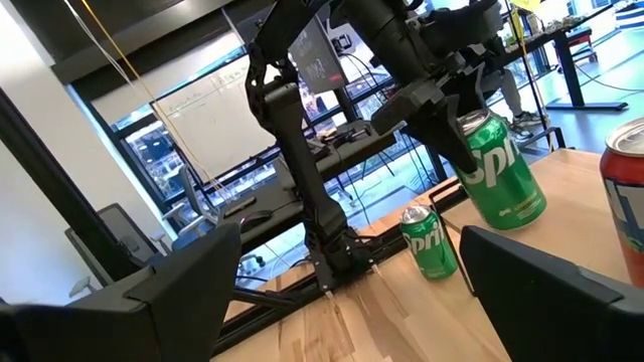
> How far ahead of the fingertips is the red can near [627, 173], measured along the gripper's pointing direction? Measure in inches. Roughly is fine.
3 inches along the approach axis.
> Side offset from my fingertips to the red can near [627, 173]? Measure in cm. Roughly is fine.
For the red can near [627, 173]: 15 centimetres to the right.
